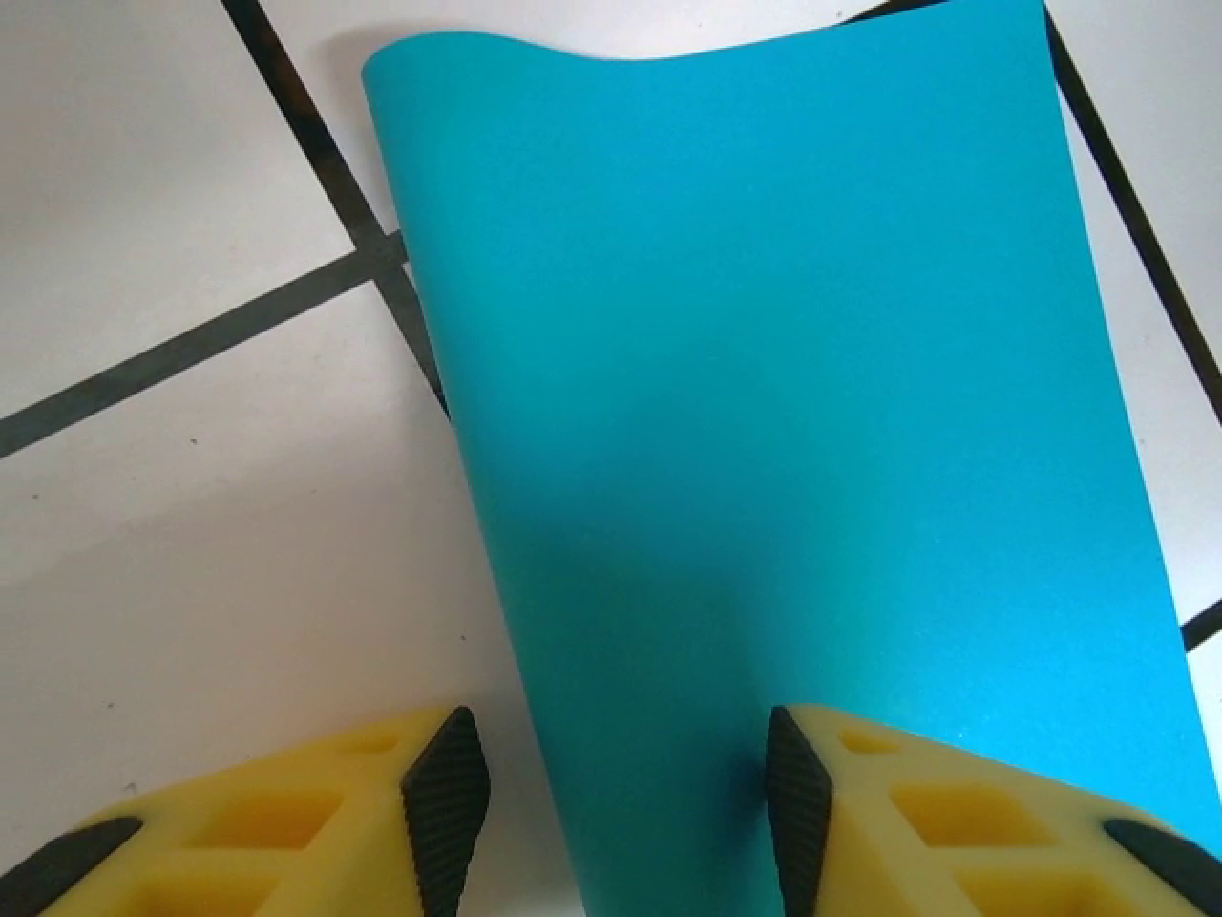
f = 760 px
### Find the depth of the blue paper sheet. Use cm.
10.0 cm

